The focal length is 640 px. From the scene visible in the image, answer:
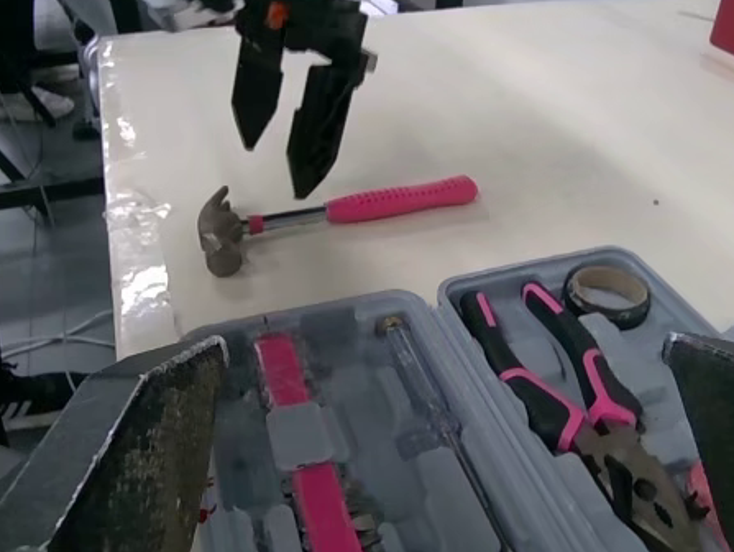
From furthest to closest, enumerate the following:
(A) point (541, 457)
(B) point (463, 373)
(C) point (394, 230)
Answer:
(C) point (394, 230), (B) point (463, 373), (A) point (541, 457)

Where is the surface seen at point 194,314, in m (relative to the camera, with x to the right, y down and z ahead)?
(-0.090, 0.021, 0.339)

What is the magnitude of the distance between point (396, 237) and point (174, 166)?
17.7 cm

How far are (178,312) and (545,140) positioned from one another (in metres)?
0.319

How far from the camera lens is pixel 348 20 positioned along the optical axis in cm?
34.0

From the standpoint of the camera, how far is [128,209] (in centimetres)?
41.6

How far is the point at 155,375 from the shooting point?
74 millimetres

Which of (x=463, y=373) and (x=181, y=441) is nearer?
(x=181, y=441)

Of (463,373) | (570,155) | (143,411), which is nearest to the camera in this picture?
(143,411)

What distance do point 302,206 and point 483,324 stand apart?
0.560 ft

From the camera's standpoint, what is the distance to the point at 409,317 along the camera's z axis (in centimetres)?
30.2

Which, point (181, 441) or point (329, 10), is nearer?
point (181, 441)

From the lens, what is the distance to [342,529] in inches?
8.59

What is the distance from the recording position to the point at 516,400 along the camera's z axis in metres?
0.265

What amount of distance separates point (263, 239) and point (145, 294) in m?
0.079

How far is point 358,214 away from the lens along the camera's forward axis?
0.404m

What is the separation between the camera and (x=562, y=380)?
0.948ft

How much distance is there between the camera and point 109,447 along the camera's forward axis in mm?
61

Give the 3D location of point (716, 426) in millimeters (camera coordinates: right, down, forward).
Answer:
(47, 20, 84)

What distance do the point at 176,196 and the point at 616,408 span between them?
307 millimetres

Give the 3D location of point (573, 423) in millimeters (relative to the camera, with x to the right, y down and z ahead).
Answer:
(84, 59, 253)

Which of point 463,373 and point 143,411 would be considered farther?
point 463,373
